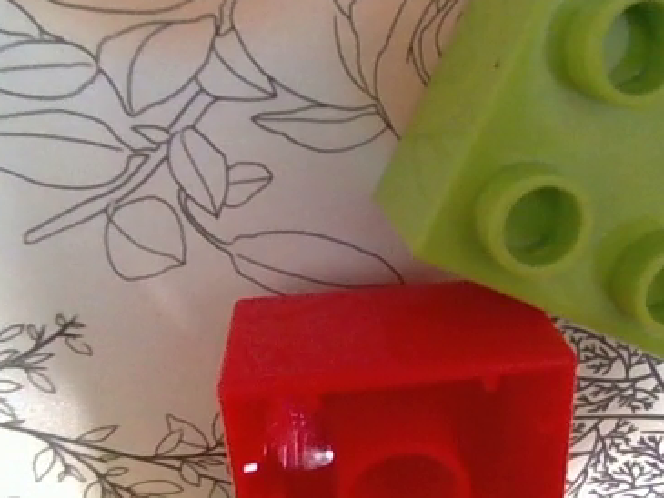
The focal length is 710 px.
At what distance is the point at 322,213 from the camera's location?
0.080 m

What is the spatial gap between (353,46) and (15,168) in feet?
0.120

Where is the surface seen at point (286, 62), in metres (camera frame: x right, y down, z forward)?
(-0.004, -0.019, 0.074)

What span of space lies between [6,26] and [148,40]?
13mm

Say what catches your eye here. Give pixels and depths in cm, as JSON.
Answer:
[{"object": "red brick", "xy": [393, 457], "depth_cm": 6.7}]

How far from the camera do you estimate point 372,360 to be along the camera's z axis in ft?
0.215

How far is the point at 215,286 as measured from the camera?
82 millimetres

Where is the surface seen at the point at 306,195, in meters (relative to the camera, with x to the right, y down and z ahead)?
(-0.003, -0.006, 0.079)

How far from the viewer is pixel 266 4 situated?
0.072 metres

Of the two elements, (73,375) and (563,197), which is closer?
(563,197)

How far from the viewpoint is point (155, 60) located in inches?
2.87

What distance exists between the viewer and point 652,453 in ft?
0.325

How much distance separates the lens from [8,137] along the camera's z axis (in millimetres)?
73

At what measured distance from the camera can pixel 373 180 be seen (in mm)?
80

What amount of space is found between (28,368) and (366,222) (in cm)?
4.2

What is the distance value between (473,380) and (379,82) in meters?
0.033

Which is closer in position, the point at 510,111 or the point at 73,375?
the point at 510,111
